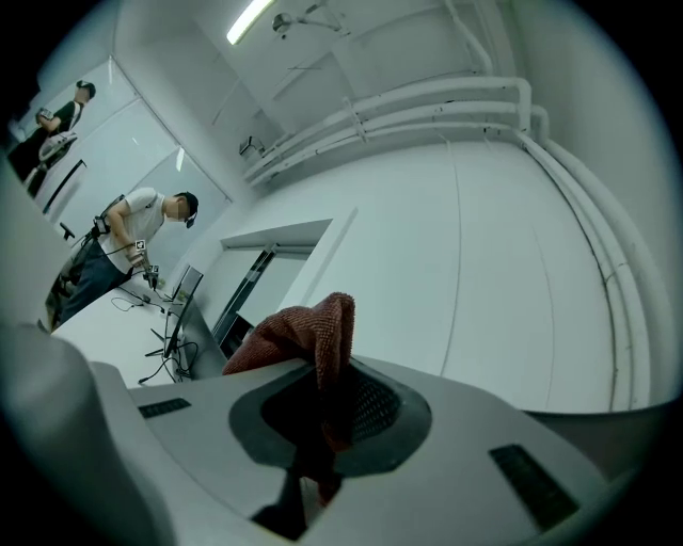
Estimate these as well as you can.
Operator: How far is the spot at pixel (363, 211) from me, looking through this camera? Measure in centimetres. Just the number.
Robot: 77
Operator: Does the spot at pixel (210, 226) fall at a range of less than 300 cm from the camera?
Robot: Yes.
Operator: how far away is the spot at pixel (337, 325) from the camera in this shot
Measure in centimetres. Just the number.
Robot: 8
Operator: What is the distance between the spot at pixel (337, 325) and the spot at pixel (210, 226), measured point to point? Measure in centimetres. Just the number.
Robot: 273
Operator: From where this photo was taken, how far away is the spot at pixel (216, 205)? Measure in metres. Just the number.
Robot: 1.95
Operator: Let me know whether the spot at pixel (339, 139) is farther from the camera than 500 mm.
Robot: Yes.
